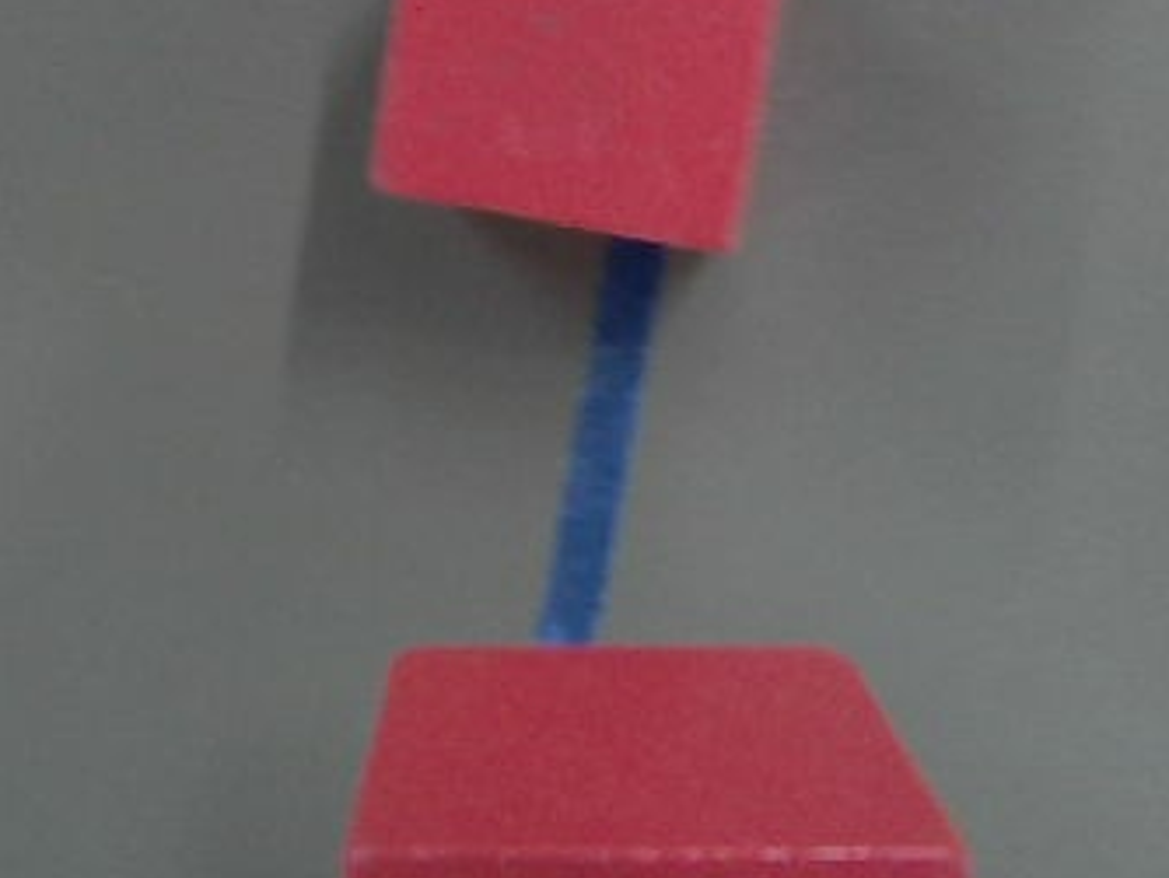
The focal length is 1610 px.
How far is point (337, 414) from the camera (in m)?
0.269
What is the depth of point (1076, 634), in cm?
25.6
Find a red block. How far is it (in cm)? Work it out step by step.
Pixel: (614, 844)
Edge pixels: (351, 846), (960, 846)
Size in the image = 960 - 351 = 609 px
Actual size ≈ 4.9 cm
Distance = focal length * actual size / size in the image = 1610 * 4.9 / 609 = 13.0 cm
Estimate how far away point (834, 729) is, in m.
0.153
